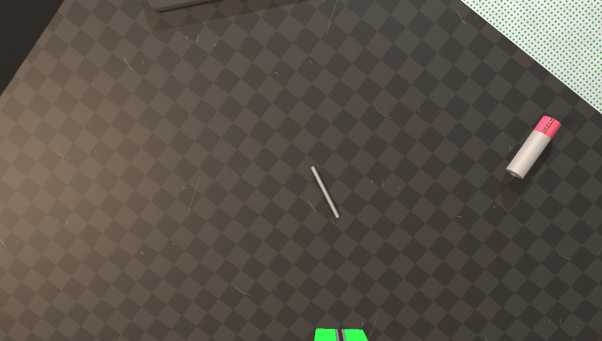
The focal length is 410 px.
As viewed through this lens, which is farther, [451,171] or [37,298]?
[37,298]

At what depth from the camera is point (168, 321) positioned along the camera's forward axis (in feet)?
1.17

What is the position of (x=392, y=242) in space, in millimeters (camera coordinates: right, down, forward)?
(76, 60, 343)

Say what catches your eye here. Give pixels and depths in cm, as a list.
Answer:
- battery (533, 146): 31.7 cm

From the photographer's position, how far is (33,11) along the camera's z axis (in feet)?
2.15

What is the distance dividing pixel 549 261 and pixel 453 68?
17.9cm

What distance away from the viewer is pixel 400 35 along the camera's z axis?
0.33m

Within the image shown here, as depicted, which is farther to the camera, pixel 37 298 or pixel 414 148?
pixel 37 298

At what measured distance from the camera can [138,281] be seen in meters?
0.35

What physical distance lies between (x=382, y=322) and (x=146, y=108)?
26.9cm

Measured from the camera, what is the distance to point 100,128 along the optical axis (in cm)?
34.2

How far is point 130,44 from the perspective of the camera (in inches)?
13.14

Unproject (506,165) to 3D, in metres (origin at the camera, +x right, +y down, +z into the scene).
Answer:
(0.167, -0.004, 0.333)

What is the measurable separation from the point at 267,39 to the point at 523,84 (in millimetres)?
207

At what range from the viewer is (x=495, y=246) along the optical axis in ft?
1.11

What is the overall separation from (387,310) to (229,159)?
18.5cm

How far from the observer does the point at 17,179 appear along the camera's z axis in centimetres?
34.9
